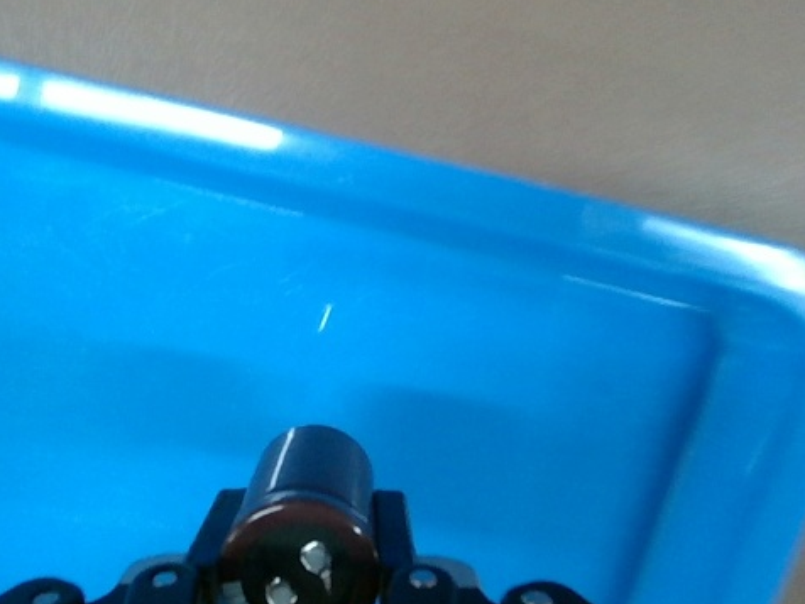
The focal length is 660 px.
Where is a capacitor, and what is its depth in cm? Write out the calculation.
Position in the image: (305, 528)
Opposite edges: (227, 536), (376, 536)
Size in pixels = 376 - 227 = 149 px
Real size ≈ 2.9 cm
Depth = focal length · real size / size in pixels = 660 · 2.9 / 149 = 12.8 cm
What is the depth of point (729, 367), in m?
0.205
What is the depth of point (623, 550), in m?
0.228
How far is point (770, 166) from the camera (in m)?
0.202
